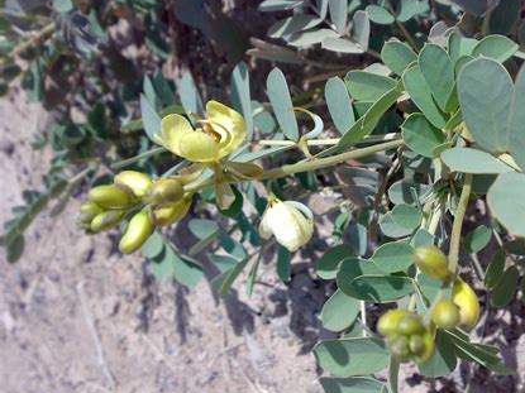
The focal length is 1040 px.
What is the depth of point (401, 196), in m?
0.29
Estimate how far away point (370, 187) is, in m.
0.32
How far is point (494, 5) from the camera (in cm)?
28.6
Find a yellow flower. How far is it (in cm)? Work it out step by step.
Position in the image: (204, 134)
Opposite edges: (160, 139), (244, 128)
Size in pixels = sqrt((244 - 160)^2 + (139 - 128)^2) = 85 px
Physical size: about 2.1 cm
Depth = focal length * physical size / size in pixels = 1040 * 2.1 / 85 = 25.7 cm
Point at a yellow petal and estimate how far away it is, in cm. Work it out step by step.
Position in the image: (228, 125)
Opposite edges: (214, 100), (237, 148)
Size in pixels = sqrt((237 - 214)^2 + (148 - 100)^2) = 53 px
Physical size: about 1.3 cm
Depth = focal length * physical size / size in pixels = 1040 * 1.3 / 53 = 25.5 cm
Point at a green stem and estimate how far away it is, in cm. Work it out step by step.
Position in the image: (458, 224)
Opposite edges: (450, 272), (468, 173)
Size in pixels = sqrt((468 - 450)^2 + (272 - 173)^2) = 101 px
Physical size: about 2.4 cm
Depth = focal length * physical size / size in pixels = 1040 * 2.4 / 101 = 24.7 cm
